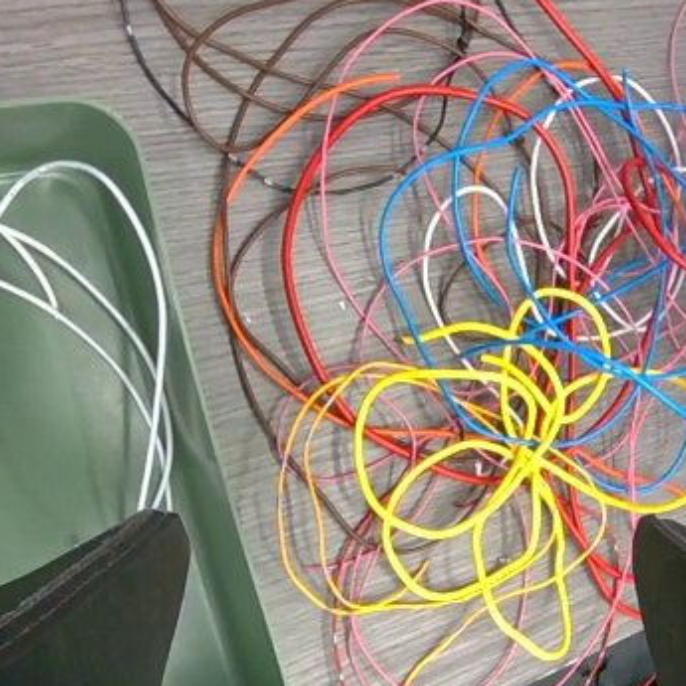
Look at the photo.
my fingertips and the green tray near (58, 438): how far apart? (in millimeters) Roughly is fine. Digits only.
139

